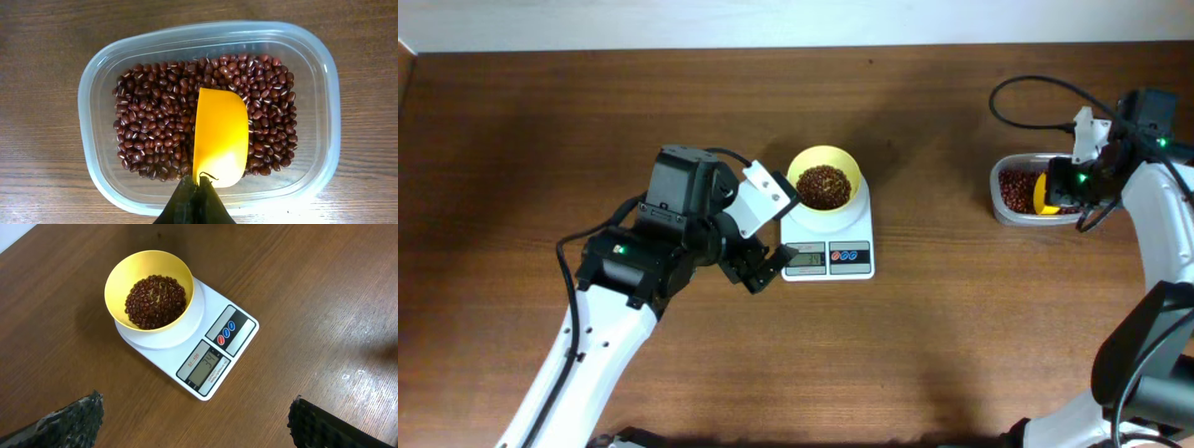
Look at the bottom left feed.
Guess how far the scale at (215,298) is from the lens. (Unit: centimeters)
33.1cm
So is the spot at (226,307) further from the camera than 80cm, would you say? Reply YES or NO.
NO
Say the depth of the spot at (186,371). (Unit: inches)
11.8in
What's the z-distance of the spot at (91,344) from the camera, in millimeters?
336mm
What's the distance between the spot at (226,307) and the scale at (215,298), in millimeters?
23mm
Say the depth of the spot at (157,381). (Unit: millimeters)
317mm
